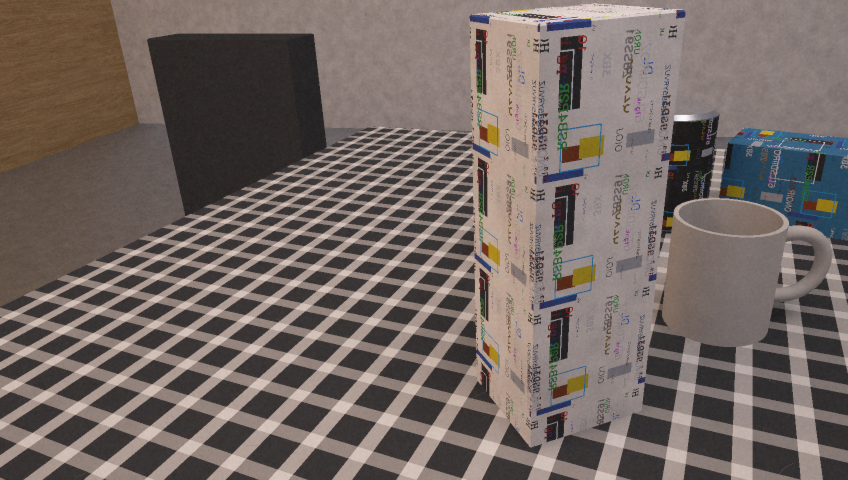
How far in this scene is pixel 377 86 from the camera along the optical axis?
3946mm

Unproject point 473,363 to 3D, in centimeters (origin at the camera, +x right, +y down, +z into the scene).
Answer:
(3.2, 8.1, 41.4)

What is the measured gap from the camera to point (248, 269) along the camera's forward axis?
56.0cm

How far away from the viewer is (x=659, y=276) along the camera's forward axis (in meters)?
0.510

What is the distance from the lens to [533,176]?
281 mm

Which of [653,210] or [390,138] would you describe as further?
[390,138]

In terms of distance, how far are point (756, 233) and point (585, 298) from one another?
0.195m

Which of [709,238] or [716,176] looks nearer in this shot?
[709,238]

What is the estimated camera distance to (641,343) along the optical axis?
342 mm

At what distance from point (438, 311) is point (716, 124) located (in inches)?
11.73

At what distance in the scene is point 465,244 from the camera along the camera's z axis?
1.921 feet

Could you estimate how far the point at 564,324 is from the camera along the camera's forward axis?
316mm

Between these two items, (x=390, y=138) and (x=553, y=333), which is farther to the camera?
(x=390, y=138)

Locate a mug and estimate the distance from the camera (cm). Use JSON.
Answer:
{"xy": [732, 269], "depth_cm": 39.5}

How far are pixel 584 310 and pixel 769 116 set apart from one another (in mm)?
3611

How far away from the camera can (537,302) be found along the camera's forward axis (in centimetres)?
30.5

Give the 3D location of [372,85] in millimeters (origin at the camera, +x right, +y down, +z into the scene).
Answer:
(-320, -961, 3952)

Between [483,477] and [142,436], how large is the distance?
197 mm
